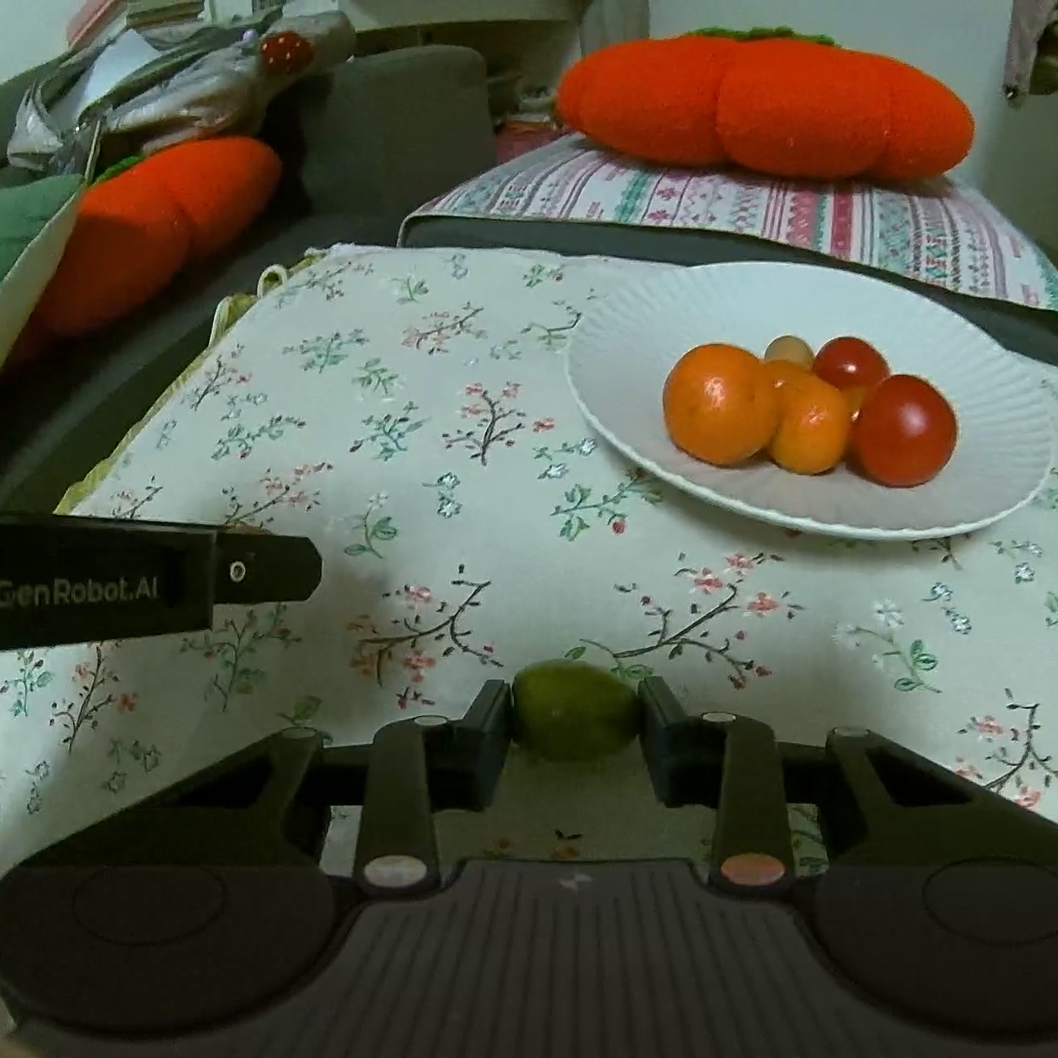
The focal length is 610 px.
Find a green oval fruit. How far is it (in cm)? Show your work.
Location: (575, 710)
Endpoints: (576, 662), (576, 761)
Apparent size = 761 - 662 = 99 px
Actual size: about 2.2 cm
Distance = focal length * actual size / apparent size = 610 * 2.2 / 99 = 13.6 cm
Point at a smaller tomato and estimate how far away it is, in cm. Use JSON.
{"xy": [846, 361], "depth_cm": 23.7}
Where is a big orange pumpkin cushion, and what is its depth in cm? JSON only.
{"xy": [792, 108], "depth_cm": 30.0}
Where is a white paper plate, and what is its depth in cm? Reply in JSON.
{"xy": [629, 339], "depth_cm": 26.7}
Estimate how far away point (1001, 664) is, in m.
0.17
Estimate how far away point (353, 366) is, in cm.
32.7
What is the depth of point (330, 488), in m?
0.26
